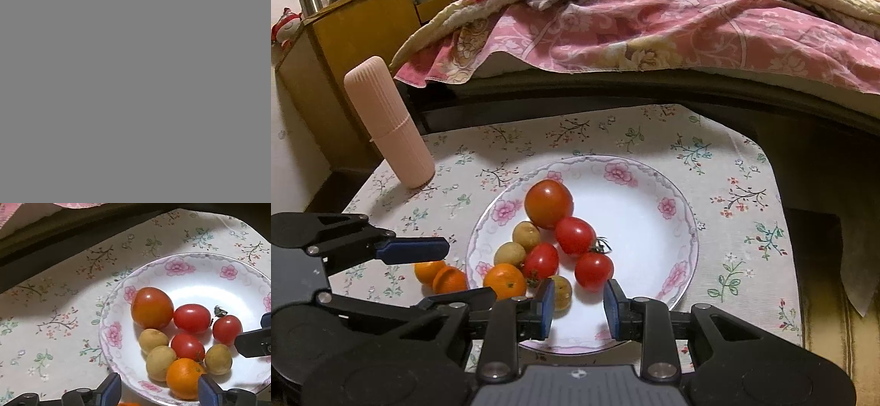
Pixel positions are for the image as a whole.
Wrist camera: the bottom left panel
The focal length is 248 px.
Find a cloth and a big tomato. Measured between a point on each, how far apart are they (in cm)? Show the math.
Cloth: at (29, 331), depth ≈ 27.3 cm
Big tomato: at (151, 307), depth ≈ 22.4 cm
Difference across the image ≈ 15.4 cm
Depth difference = 27.3 − 22.4 = 4.9 cm
Distance = √(difference across the image² + depth difference²) = √(15.4² + 4.9²) = 16.2 cm
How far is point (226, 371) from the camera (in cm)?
20.1
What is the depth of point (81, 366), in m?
0.24
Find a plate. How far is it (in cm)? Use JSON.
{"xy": [194, 264], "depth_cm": 27.9}
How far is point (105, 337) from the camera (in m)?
0.22
